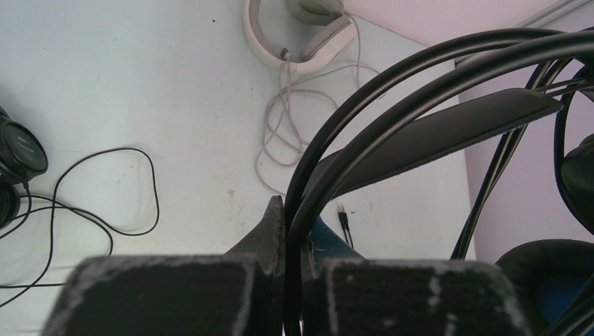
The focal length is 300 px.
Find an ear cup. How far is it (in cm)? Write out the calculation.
Location: (341, 22)
Edge pixels: (300, 57), (348, 17)
Size in pixels = √((348 - 300)² + (57 - 17)²) = 62 px
Real size ≈ 11.0 cm
Distance from the camera = focal length · real size / size in pixels = 300 · 11.0 / 62 = 53.2 cm
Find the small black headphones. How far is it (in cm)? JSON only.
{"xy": [23, 157], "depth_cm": 32.9}
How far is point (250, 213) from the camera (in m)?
0.487
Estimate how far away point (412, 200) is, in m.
0.660
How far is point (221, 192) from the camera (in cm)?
47.2
